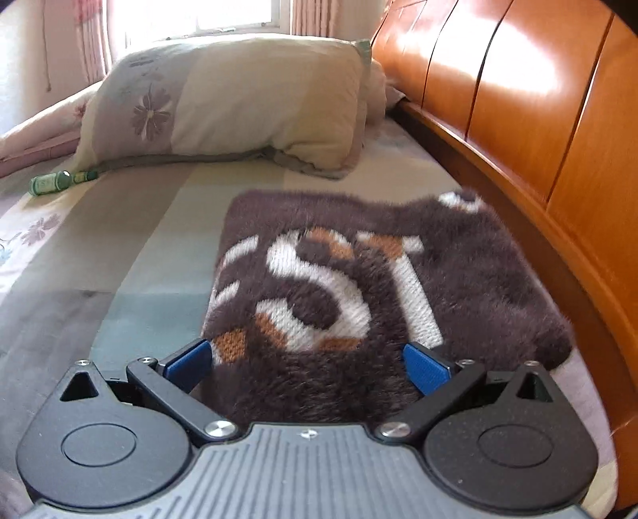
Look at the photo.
Q1. The point at (x=330, y=243) — depth?
A: 0.06 m
B: 0.11 m
C: 0.42 m
D: 0.21 m
A1. D

Q2. How much distance separates the camera from the point at (x=176, y=284)?
A: 0.29 m
B: 0.50 m
C: 0.86 m
D: 0.17 m
A2. A

Q3. please estimate depth for the point at (x=121, y=462)
A: 0.04 m
B: 0.02 m
A3. A

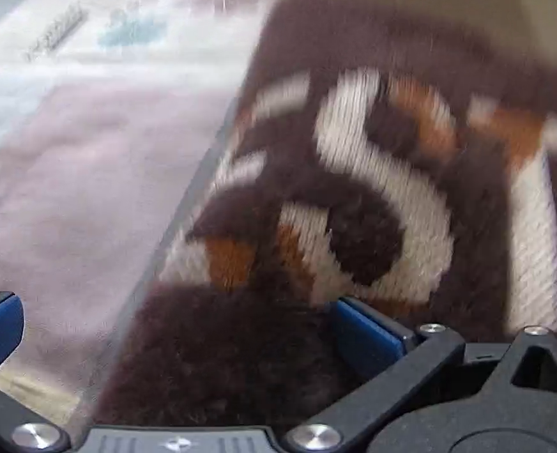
Q4. The point at (x=131, y=242) — depth?
A: 0.39 m
B: 0.26 m
A4. B

Q5. How much distance separates the camera from the point at (x=87, y=411)?
A: 0.42 m
B: 0.20 m
A5. B

Q6. please estimate depth for the point at (x=450, y=17)
A: 0.64 m
B: 1.07 m
C: 0.38 m
D: 1.78 m
A6. C

